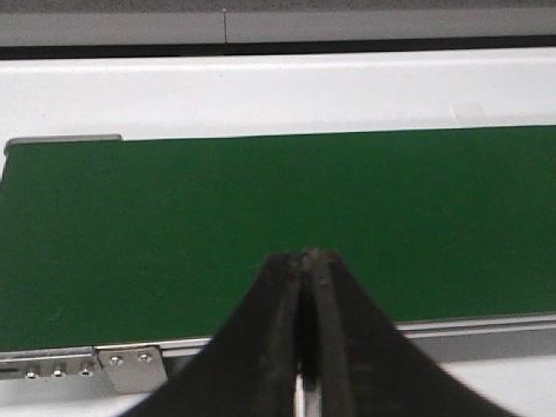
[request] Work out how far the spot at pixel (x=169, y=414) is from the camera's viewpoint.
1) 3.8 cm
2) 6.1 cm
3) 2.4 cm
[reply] 2)
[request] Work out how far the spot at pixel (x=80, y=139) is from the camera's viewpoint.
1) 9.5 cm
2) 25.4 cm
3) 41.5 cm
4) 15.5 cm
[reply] 3)
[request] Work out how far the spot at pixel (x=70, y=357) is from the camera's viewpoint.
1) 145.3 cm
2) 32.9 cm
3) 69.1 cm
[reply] 2)
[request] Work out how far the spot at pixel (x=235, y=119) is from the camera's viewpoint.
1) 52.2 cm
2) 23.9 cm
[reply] 1)
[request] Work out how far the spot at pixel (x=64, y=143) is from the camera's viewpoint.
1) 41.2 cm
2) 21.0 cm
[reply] 1)
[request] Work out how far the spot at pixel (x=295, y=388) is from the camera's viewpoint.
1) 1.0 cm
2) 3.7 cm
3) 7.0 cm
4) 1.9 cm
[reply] 3)
